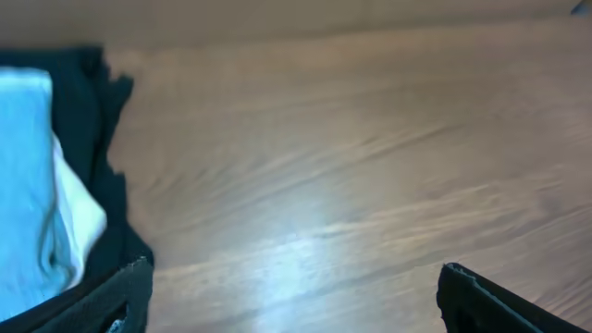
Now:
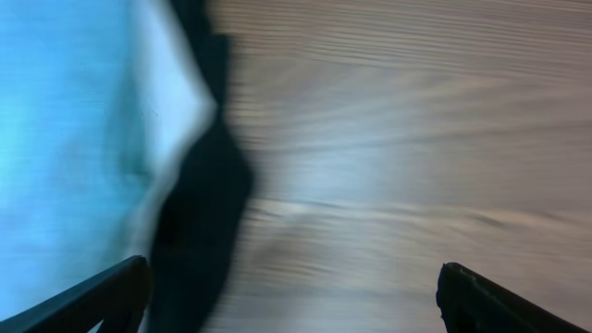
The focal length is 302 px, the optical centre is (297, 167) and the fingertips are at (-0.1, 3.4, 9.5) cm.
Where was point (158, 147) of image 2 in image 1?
[72, 249]
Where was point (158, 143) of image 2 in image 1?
[73, 247]
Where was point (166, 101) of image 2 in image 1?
[76, 219]
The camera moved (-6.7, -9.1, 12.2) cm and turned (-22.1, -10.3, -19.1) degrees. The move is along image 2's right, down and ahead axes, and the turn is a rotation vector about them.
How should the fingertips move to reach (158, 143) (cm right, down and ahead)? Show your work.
In image 1: (73, 247)
Lens distortion: small
With the camera's turn undone = (73, 247) rotated by (22.1, 10.3, 19.1) degrees = (151, 66)
Disparity in y = 66 − 143 = -77 px
Pixels from centre = 66 − 167 = -101 px
Depth = (focal length × move down − pixels from centre × move ahead) / disparity = (302 × (-9.1) − (-101) × 12.2) / (-77) = (-2748.2 − (-1232.2)) / (-77) = -1516 / (-77) = 19.7 cm
Right of the camera = (x − centre x) × depth / focal length = (158 − 297) × 19.7 / 302 = -9.1 cm
Down from the camera = (y − centre y) × depth / focal length = (143 − 167) × 19.7 / 302 = -1.6 cm
Offset = (right, down, depth) − fingertips = (-9.1, -1.6, 19.7) − (-0.1, 3.4, 9.5) = (-9.0, -5.0, 10.2) cm
Between the fingers? no
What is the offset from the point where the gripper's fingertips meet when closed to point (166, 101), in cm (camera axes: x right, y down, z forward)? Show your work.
In image 1: (76, 219)
Lens distortion: small
With the camera's turn undone = (76, 219) rotated by (22.1, 10.3, 19.1) degrees = (156, 40)
Disparity in y = 40 − 101 = -61 px
Pixels from centre = 40 − 167 = -127 px
Depth = (focal length × move down − pixels from centre × move ahead) / disparity = (302 × (-9.1) − (-127) × 12.2) / (-61) = (-2748.2 − (-1549.4)) / (-61) = -1198.8 / (-61) = 19.7 cm
Right of the camera = (x − centre x) × depth / focal length = (166 − 297) × 19.7 / 302 = -8.5 cm
Down from the camera = (y − centre y) × depth / focal length = (101 − 167) × 19.7 / 302 = -4.3 cm
Offset = (right, down, depth) − fingertips = (-8.5, -4.3, 19.7) − (-0.1, 3.4, 9.5) = (-8.4, -7.7, 10.2) cm
Between the fingers? no
